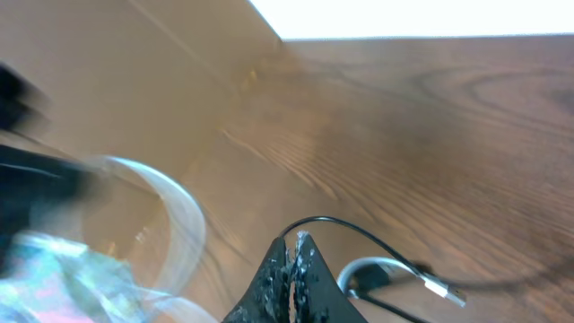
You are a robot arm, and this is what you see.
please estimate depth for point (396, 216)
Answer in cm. 40.9 cm
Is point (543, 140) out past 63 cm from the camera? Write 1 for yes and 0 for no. 0
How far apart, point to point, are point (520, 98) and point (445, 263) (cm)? 24.1 cm
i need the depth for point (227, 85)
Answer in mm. 852 mm
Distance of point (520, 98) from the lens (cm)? 38.2 cm
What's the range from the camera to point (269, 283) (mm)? 64 mm
